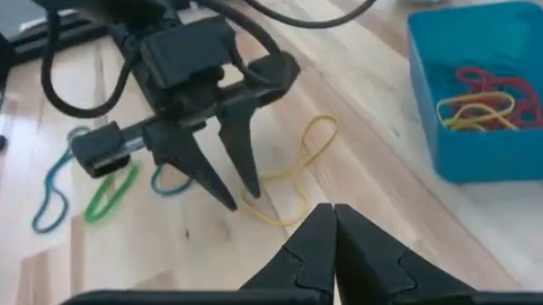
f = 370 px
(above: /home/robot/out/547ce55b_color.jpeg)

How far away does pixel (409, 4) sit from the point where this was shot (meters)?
0.515m.
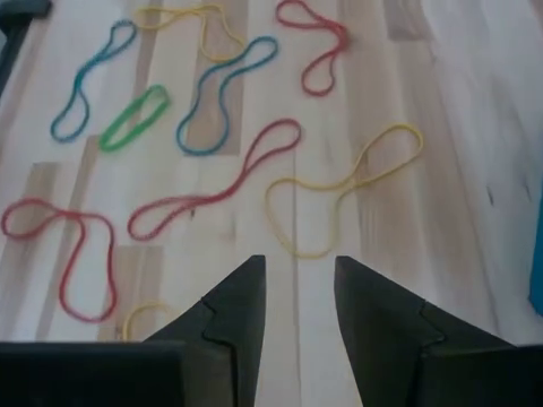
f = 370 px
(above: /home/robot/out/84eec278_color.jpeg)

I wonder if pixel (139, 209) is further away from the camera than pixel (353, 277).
Yep.
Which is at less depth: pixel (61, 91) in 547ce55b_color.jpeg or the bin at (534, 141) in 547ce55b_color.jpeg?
The bin at (534, 141) in 547ce55b_color.jpeg.
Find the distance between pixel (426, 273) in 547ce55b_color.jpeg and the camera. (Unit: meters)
0.063m.
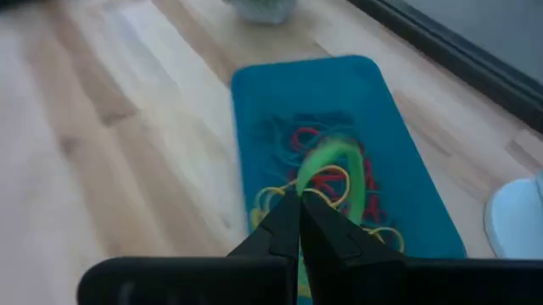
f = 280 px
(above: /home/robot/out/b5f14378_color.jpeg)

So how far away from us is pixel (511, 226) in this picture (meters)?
0.227m.
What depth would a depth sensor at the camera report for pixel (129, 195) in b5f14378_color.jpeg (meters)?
0.248m.
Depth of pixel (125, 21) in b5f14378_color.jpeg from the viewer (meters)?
0.366m.
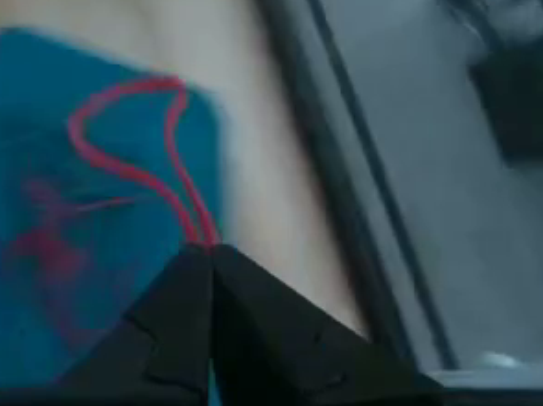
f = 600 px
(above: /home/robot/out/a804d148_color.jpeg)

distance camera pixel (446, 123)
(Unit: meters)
2.533m.
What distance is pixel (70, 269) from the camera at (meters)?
0.287m.
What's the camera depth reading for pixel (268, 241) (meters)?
0.398m.
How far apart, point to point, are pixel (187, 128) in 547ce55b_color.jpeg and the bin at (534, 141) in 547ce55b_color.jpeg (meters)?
0.252m.
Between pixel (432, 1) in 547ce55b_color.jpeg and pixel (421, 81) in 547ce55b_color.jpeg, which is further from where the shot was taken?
Pixel (432, 1) in 547ce55b_color.jpeg.
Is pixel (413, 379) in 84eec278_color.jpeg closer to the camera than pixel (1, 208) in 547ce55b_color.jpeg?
Yep.
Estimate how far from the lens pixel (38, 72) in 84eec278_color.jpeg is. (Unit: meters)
0.351m.
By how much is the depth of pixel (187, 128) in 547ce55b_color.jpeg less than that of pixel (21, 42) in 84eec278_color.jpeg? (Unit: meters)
0.090m.
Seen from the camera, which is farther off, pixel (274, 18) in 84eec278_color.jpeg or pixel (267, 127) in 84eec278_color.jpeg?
Pixel (274, 18) in 84eec278_color.jpeg.
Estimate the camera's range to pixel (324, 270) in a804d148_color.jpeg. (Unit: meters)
0.430m.
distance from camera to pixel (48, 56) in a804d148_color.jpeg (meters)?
0.247m.
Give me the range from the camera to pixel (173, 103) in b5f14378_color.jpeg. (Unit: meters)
0.299m.
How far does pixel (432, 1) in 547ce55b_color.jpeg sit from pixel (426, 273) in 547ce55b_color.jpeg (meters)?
0.529m.
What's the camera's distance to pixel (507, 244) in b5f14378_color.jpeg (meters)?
0.221m.
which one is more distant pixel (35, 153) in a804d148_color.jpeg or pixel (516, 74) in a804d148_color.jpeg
Pixel (516, 74) in a804d148_color.jpeg.
